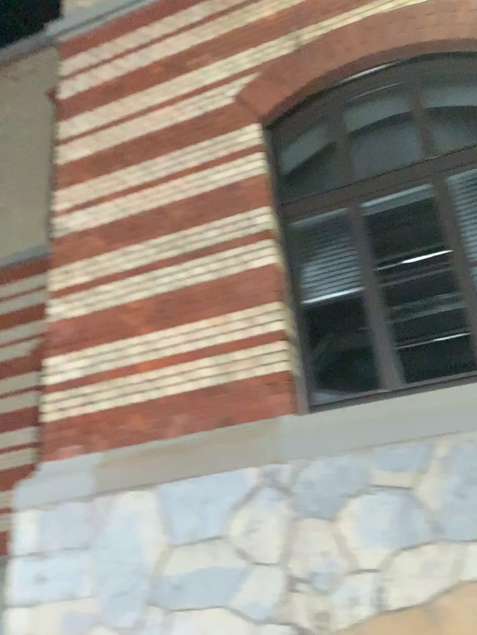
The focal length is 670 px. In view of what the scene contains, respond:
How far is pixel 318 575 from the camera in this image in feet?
11.8

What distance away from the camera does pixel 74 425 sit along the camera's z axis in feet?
15.6

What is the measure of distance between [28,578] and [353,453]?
2.25 m

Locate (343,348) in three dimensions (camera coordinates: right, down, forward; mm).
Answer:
(702, 202, 4477)

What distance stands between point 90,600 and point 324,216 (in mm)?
2986

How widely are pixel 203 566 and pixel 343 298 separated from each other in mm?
1948

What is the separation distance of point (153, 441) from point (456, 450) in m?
1.92

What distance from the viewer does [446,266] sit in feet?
14.4

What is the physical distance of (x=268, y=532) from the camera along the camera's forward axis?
3.80m

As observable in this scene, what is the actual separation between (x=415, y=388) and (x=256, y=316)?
113 cm

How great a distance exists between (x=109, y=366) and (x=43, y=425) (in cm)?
66

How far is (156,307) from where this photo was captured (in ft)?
16.0

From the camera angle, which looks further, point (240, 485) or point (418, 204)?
point (418, 204)

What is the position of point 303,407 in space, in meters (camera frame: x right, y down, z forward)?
(0.41, 0.56, 4.24)

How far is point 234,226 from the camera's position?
16.0ft

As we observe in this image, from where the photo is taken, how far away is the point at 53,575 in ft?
13.9

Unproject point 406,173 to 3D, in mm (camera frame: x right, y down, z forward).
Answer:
(1198, -1033, 4765)

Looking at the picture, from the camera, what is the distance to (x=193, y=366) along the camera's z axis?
4557 millimetres

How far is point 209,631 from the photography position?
3.72 meters
